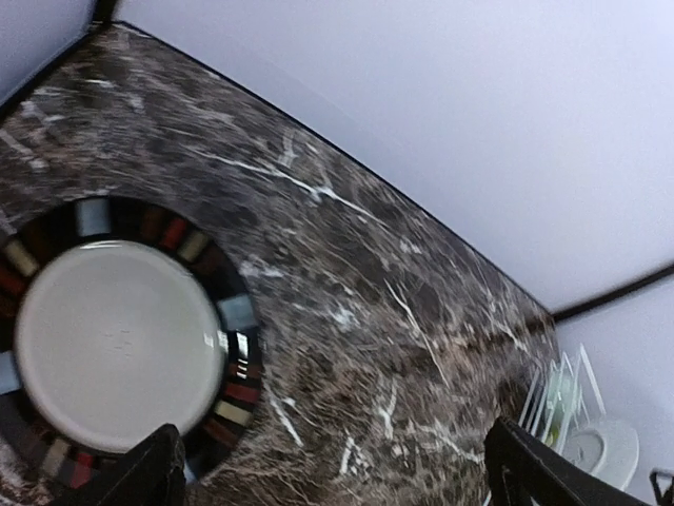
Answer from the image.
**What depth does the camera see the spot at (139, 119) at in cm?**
The camera is 31.7 centimetres from the spot at (139, 119).

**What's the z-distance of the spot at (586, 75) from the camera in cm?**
Close to 35.8 centimetres.

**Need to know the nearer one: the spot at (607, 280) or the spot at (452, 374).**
the spot at (452, 374)

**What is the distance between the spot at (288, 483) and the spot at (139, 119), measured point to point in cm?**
It comes to 37.2 centimetres.

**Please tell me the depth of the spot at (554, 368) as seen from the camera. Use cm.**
Approximately 56.0 centimetres.

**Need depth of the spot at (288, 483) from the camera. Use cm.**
The depth is 26.6 centimetres.

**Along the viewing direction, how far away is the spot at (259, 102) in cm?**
About 43.8 centimetres from the camera.

